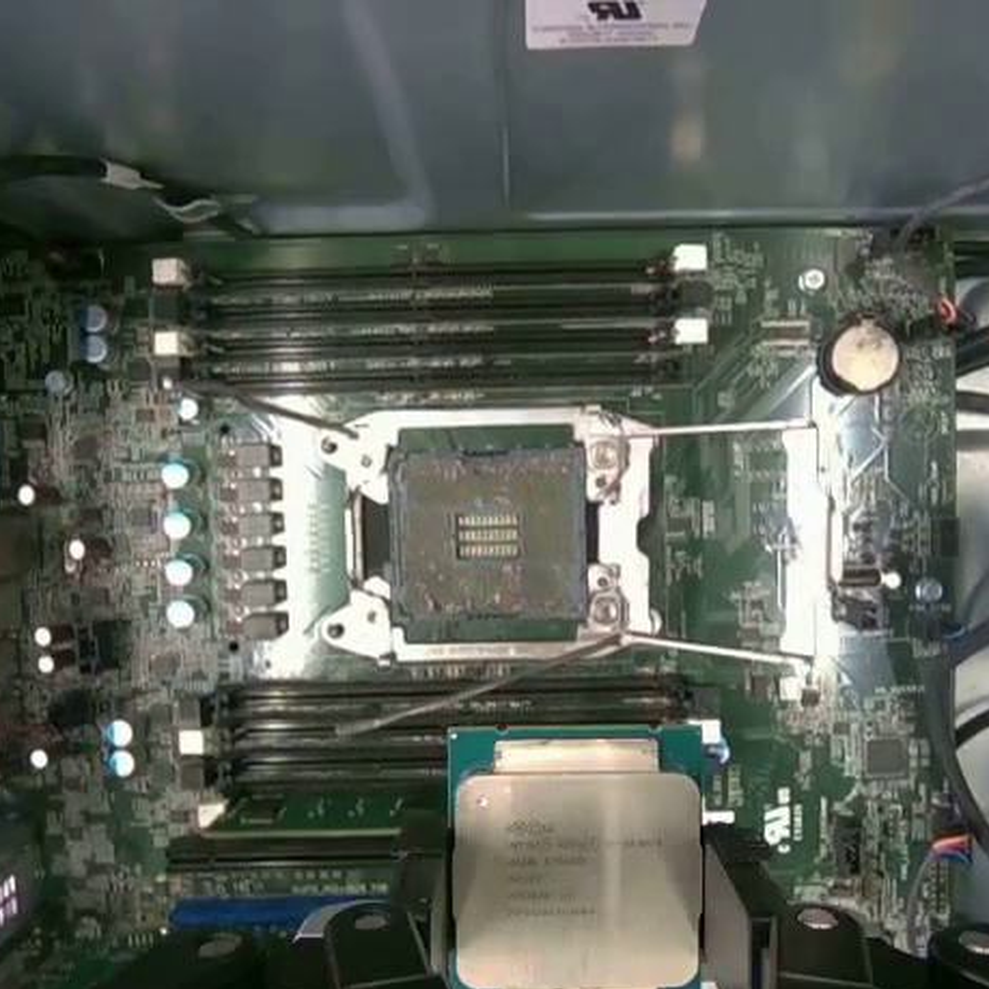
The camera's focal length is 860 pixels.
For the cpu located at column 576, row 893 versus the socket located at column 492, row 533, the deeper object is the socket.
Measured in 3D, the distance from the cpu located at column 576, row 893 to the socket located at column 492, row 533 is 13.2 centimetres.
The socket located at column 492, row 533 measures 8.7 centimetres across.
